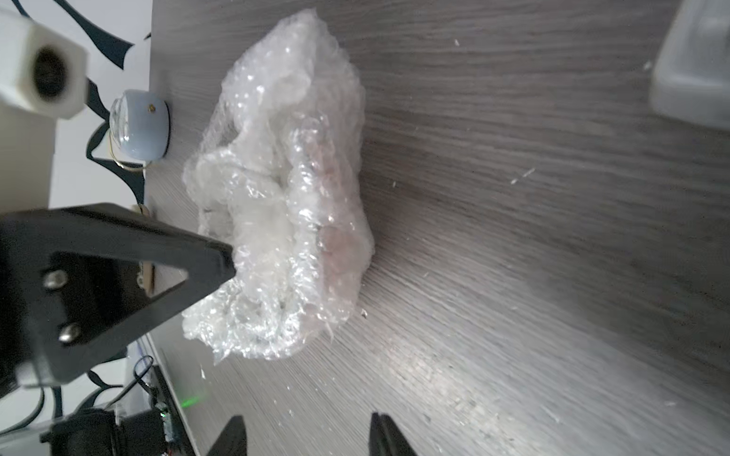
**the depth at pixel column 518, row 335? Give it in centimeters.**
About 13.3 centimeters.

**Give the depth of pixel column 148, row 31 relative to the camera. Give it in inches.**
About 19.5 inches.

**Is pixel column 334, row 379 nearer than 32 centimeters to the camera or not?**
Yes.

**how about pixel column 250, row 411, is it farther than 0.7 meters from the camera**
No.

